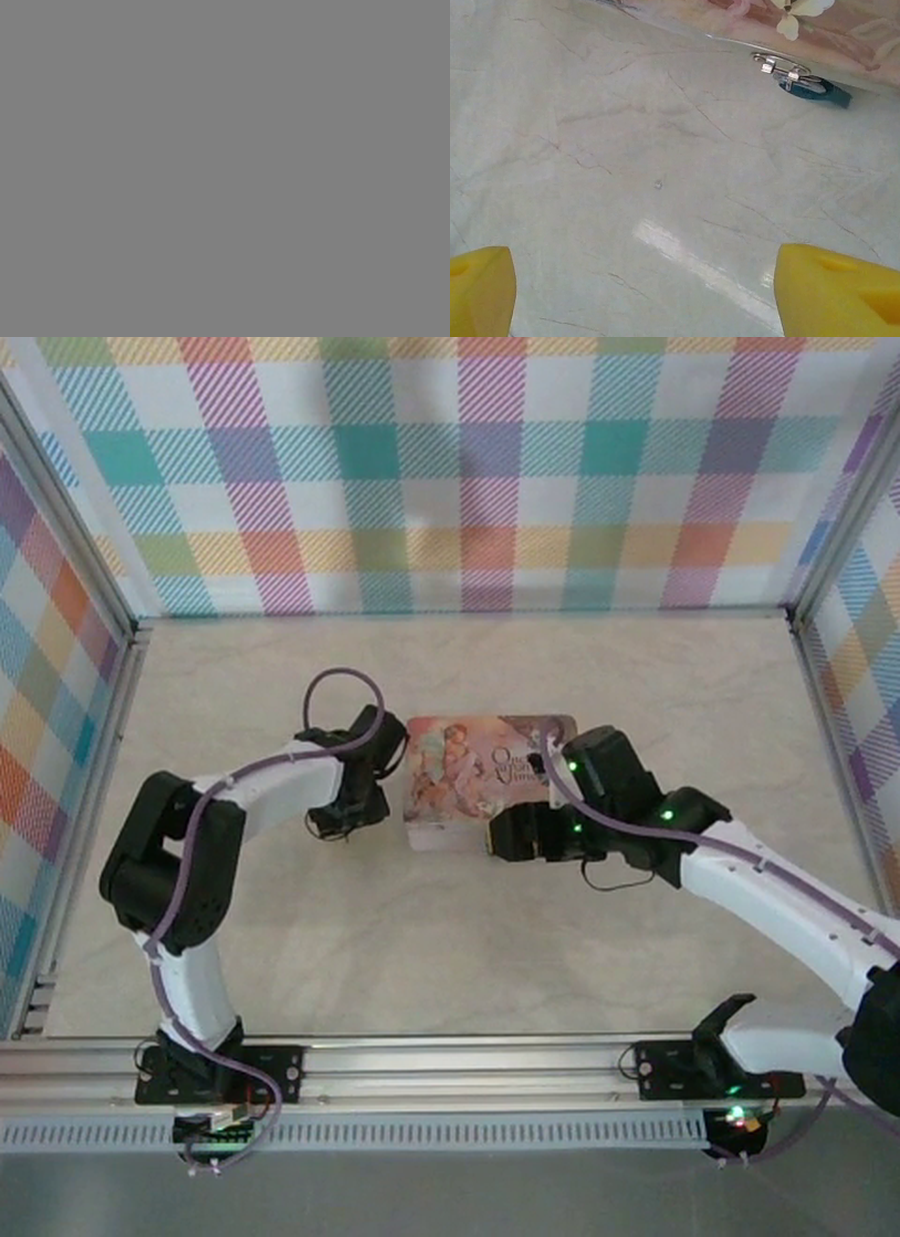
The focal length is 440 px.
In the pointing direction, the distance still to close between the jaws and the silver hasp located at (774,64) is 8.6 cm.
With respect to the fingers, the silver hasp located at (774,64) is located on the right.
